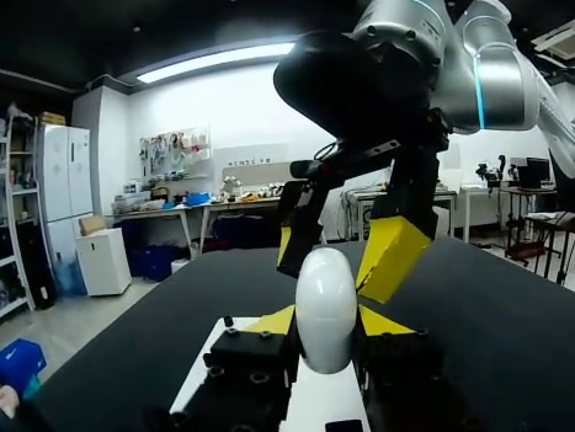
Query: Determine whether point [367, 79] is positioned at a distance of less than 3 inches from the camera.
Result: no
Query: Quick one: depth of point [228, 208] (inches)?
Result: 101.9 inches
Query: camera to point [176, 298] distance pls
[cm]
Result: 41.0 centimeters
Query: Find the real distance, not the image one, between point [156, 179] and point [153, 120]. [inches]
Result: 34.2 inches
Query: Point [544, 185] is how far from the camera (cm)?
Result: 178.5 centimeters
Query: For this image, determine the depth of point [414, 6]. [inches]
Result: 6.6 inches
